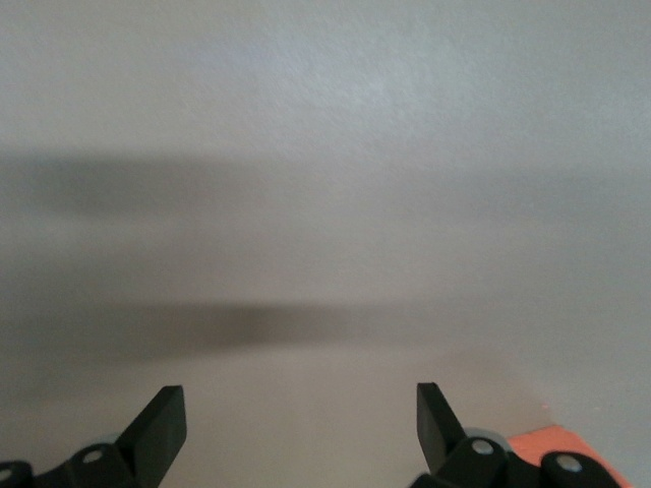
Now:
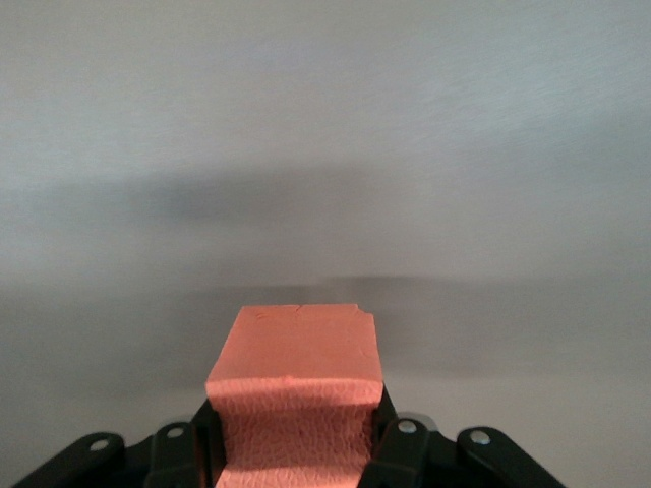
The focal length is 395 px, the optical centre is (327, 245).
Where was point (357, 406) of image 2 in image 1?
moved
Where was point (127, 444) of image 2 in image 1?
on the gripper
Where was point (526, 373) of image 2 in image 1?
[50, 226]
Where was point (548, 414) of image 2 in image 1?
[85, 278]
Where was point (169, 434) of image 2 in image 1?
on the gripper
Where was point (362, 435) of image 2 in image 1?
moved
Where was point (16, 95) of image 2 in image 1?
out of view
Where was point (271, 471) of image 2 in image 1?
out of view
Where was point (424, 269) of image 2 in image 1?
out of view
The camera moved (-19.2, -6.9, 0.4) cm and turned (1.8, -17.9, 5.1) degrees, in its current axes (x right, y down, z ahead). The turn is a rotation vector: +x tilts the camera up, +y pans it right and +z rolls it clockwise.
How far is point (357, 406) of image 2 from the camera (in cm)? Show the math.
Match in image 1: it moved, so can't triangulate
Depth ≈ 12.3 cm
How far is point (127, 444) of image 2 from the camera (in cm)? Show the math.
Match in image 1: it moves with the camera, so can't triangulate
Depth ≈ 26.4 cm
